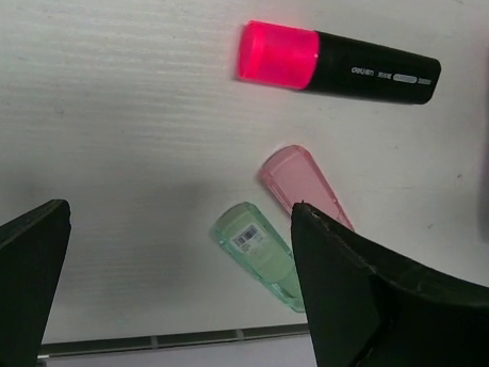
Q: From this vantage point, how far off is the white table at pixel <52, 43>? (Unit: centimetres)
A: 17.8 centimetres.
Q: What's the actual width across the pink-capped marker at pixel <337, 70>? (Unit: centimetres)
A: 2.6 centimetres.
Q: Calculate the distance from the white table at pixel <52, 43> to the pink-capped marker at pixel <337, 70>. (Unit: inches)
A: 5.0 inches.
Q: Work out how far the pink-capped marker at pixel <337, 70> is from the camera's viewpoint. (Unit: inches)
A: 7.6 inches.
